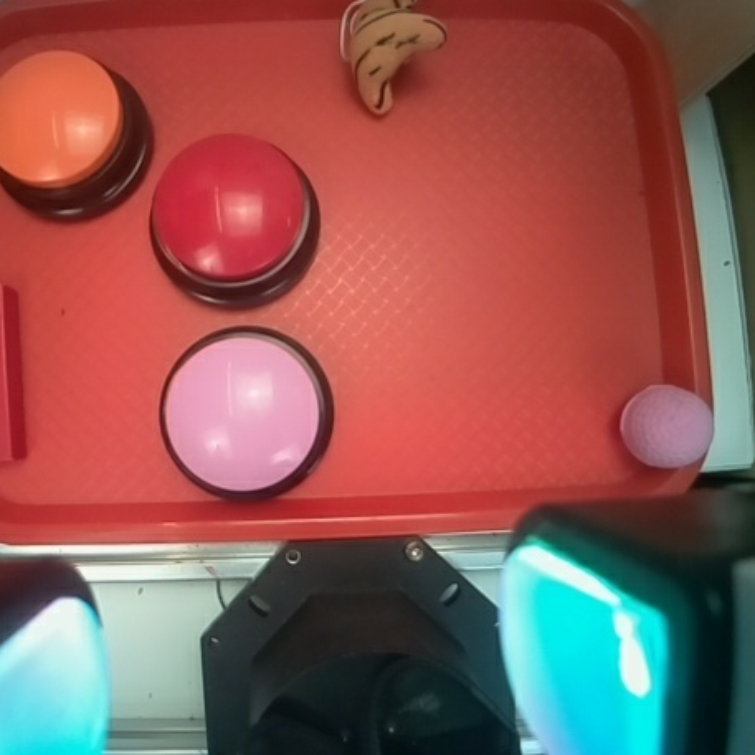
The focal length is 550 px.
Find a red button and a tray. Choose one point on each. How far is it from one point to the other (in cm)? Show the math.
Red button: pixel (228, 199), depth ~ 24.6 cm
Tray: pixel (499, 288), depth ~ 28.5 cm
Difference in the image plane ~ 14.1 cm
Depth difference = 28.5 - 24.6 = 3.9 cm
Straight-line distance = sqrt(difference in the image plane**2 + depth difference**2) = sqrt(14.1**2 + 3.9**2) = 14.6 cm
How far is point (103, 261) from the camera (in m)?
0.28
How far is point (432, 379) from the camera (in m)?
0.28
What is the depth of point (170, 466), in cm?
27.8
